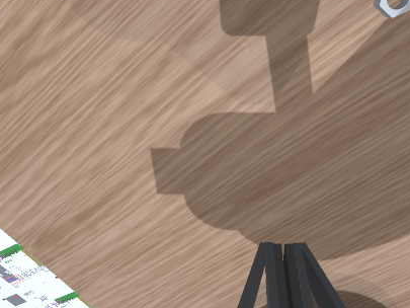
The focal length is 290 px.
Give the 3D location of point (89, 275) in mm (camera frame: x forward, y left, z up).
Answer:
(211, 75, -80)

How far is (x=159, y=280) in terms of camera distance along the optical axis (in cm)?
20.5

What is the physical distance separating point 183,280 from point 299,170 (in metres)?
0.112

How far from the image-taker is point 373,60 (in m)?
0.116

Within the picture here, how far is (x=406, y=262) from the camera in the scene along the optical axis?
169 mm

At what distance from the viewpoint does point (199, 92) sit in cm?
13.7

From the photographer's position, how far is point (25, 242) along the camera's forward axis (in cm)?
20.3

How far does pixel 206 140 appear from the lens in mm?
149

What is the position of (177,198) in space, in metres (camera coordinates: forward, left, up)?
(0.169, 0.015, -0.025)

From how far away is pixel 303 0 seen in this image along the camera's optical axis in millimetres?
111

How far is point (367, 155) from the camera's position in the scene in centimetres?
13.8

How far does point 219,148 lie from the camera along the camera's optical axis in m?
0.150

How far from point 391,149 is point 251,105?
0.075m

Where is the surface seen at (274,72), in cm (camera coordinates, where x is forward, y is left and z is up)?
(12.6, -3.2, 3.7)
